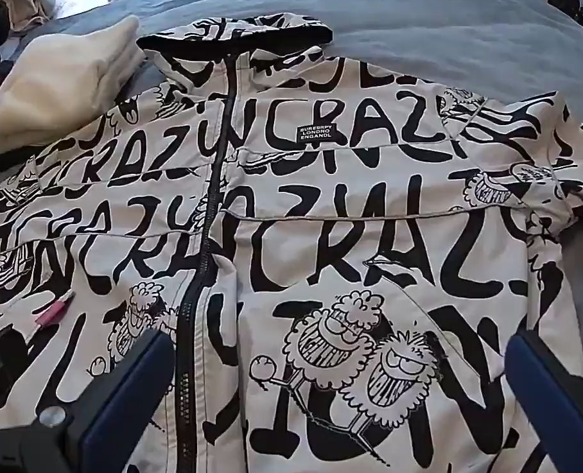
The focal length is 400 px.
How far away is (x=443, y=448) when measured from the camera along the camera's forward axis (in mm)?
161

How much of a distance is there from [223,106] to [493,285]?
14.47 inches

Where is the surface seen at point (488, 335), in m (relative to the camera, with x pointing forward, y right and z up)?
(0.210, 0.117, -0.062)

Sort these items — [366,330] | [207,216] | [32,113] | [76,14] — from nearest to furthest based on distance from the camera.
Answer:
[366,330] < [207,216] < [32,113] < [76,14]

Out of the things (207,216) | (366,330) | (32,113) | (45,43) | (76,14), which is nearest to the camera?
(366,330)

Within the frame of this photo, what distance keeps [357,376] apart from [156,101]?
0.445 metres

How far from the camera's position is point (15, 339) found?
10.37 inches

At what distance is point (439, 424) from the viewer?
0.559ft

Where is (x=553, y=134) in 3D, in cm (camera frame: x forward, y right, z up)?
(33.9, 27.6, 10.7)

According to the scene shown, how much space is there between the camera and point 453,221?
28.7 centimetres

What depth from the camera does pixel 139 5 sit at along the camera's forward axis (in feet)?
3.056

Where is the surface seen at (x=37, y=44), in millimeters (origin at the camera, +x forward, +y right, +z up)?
(576, -506, 356)

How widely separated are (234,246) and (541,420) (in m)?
0.263

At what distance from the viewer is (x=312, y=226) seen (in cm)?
31.1

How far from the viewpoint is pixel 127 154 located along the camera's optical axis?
1.453 ft

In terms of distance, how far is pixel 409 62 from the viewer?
0.478 meters

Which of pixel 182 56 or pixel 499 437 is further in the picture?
pixel 182 56

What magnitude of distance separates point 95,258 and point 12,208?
8.82 inches

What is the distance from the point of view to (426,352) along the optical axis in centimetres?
20.6

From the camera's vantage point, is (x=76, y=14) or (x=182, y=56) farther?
(x=76, y=14)

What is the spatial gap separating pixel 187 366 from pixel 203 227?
0.150m

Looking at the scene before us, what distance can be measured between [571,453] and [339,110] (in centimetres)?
40.8

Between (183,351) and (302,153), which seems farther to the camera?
(302,153)
